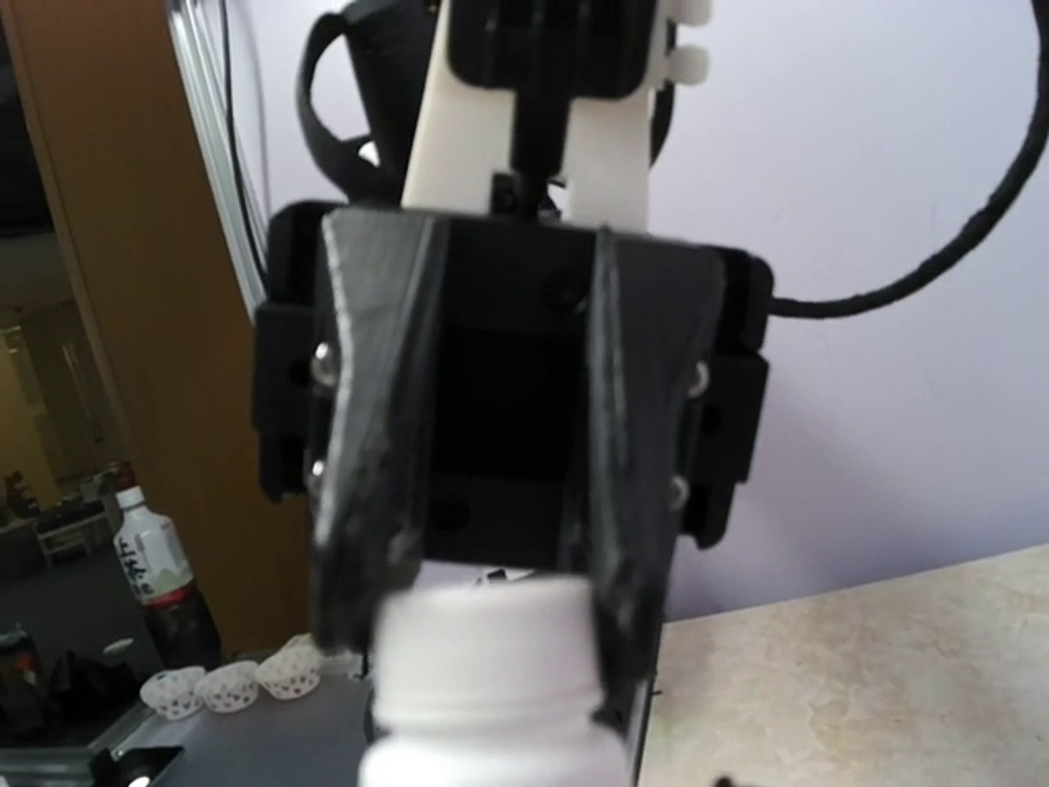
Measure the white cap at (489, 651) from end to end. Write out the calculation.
Actual size ≈ 2.3 cm
Endpoints: (376, 658), (595, 645)
Size in the image = √((595 − 376)² + (658 − 645)²) = 219 px
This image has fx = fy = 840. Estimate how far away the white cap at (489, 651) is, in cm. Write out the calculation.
Distance = focal length × actual size ÷ size in the image = 840 × 2.3 ÷ 219 = 8.8 cm
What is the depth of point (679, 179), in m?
0.705
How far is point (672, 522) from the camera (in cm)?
9.3
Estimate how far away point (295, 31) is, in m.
0.751
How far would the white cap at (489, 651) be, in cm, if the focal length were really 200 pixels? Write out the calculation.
Distance = focal length × actual size ÷ size in the image = 200 × 2.3 ÷ 219 = 2.1 cm
